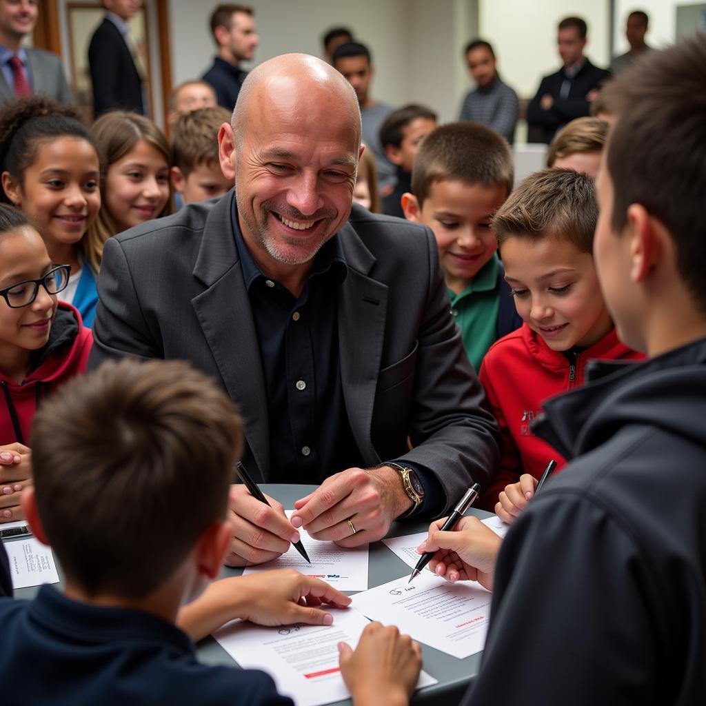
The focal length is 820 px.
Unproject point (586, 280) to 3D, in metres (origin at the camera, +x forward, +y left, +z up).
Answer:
(1.98, -0.56, 0.17)

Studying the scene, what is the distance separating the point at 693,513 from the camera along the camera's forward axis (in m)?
0.76

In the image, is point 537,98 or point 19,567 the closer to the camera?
point 19,567

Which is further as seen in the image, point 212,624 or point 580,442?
point 212,624

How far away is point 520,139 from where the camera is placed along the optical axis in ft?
32.7

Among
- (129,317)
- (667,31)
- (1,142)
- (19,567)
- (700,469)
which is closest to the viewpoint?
(700,469)

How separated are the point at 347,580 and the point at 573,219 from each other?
3.47 ft

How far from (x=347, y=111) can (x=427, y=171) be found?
3.12ft

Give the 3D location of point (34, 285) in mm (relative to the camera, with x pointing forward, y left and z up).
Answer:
(2086, 805, 172)

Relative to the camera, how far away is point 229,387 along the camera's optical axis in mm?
1876

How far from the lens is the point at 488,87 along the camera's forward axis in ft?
25.4

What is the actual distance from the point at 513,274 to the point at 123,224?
1.87m

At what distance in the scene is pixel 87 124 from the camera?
320 cm

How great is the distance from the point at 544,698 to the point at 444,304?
4.55ft

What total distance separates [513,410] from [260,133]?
3.07 ft

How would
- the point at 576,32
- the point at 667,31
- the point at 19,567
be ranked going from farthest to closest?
the point at 667,31, the point at 576,32, the point at 19,567

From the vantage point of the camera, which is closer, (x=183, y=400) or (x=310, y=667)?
(x=183, y=400)

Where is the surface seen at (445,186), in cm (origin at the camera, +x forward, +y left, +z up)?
(272, -30, 55)

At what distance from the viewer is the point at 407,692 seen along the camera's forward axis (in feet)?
3.50

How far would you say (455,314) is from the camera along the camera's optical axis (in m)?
2.62

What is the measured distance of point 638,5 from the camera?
8.94m

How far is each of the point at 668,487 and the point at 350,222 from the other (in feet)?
4.92

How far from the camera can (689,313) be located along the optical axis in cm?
87
